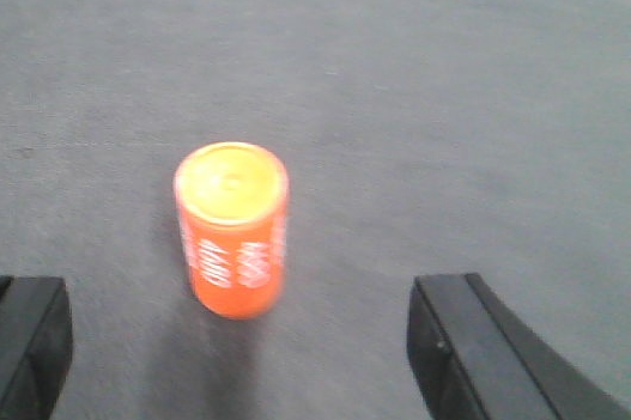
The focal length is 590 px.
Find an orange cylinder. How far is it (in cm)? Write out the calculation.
Position in the image: (230, 184)
Opposite edges: (181, 230), (284, 230)
Span in pixels = 284 − 181 = 103 px
Physical span ≈ 4.6 cm
Distance from the camera = focal length × physical span / span in pixels = 590 × 4.6 / 103 = 26.3 cm
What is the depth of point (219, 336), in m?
0.286
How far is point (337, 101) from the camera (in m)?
0.404
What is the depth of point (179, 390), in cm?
26.9
